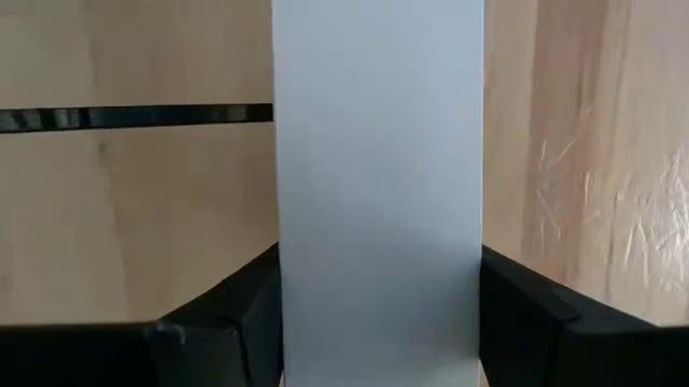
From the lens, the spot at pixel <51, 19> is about 5.0 inches away.
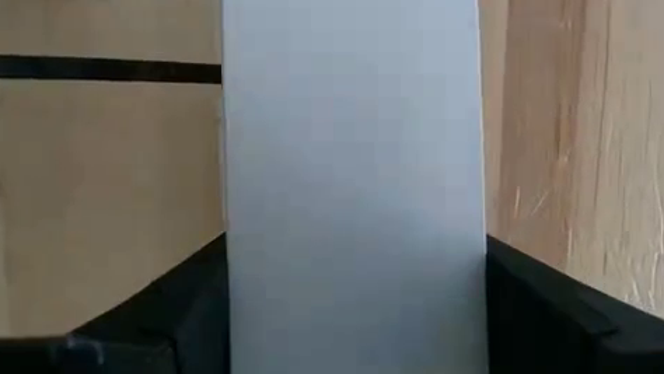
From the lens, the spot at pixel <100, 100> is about 5.8 inches away.
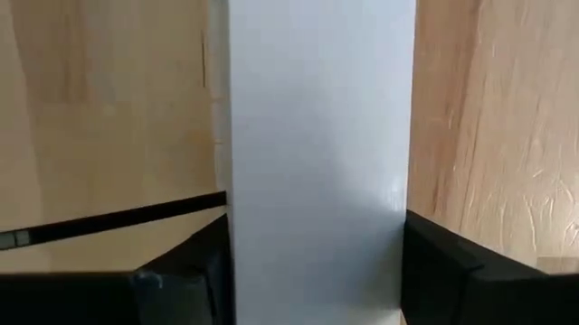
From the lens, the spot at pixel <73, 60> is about 5.1 inches away.
